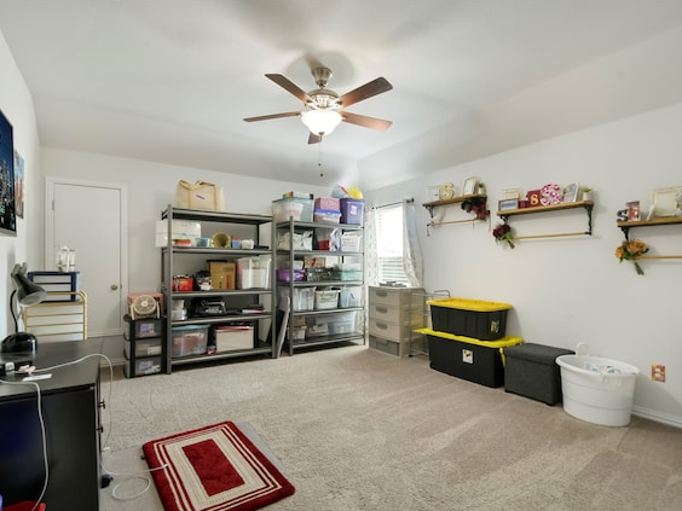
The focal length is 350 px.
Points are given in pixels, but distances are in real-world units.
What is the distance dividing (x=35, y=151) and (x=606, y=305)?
204 inches

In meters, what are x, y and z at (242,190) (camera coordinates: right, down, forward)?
(-1.33, -0.88, 4.71)

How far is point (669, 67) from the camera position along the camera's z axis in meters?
2.37

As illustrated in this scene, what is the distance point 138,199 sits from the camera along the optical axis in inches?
158

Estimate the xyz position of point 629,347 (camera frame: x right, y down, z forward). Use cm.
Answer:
(226, 72, 278)

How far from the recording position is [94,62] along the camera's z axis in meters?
2.55

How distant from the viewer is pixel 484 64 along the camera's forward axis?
2.61m

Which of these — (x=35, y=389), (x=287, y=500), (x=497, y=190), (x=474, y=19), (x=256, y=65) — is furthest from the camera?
(x=497, y=190)

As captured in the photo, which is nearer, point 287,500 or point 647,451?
point 287,500

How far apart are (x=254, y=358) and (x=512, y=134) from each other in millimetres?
3725

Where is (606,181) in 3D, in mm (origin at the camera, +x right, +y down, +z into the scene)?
(2184, -607, 2925)

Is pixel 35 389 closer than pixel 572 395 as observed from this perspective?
Yes

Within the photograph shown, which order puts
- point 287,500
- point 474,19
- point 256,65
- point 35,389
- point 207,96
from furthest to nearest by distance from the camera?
point 207,96
point 256,65
point 474,19
point 287,500
point 35,389

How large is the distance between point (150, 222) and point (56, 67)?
70.8 inches

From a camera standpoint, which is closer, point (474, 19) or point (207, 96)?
point (474, 19)

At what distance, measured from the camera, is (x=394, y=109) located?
342cm

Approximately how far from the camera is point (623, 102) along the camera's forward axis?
8.85 feet

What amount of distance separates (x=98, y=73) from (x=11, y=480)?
108 inches

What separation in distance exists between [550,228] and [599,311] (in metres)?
0.81

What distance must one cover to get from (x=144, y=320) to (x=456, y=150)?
3758 mm

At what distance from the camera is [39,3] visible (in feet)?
6.49

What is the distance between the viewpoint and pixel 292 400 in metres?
2.94

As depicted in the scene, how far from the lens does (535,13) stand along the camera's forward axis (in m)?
2.08
